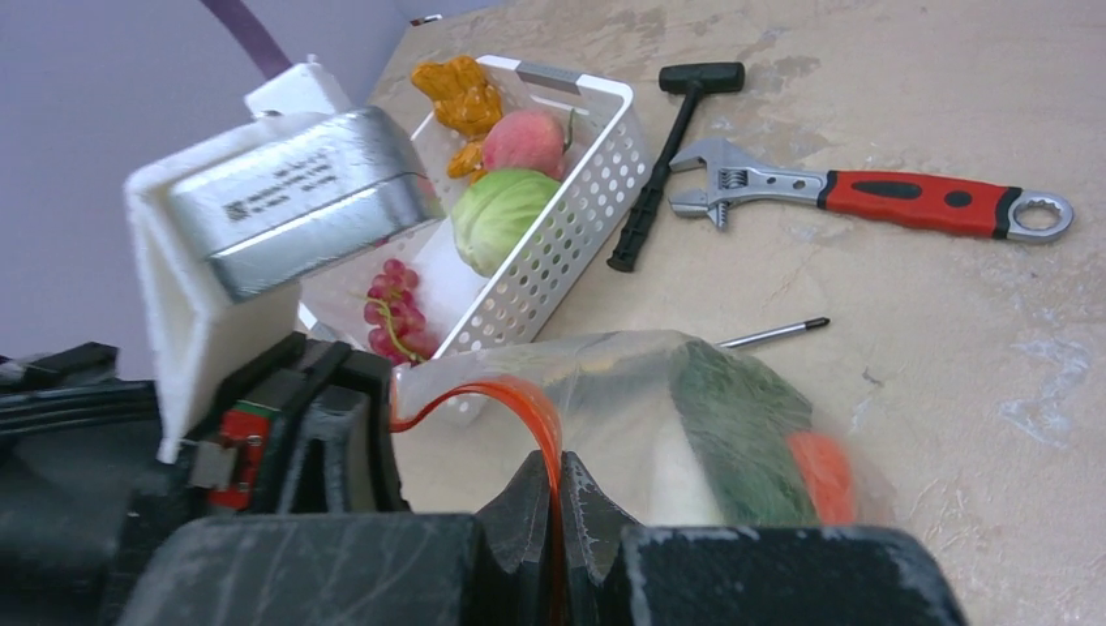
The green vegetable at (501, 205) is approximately 85mm in width.
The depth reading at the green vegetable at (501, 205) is 421mm.
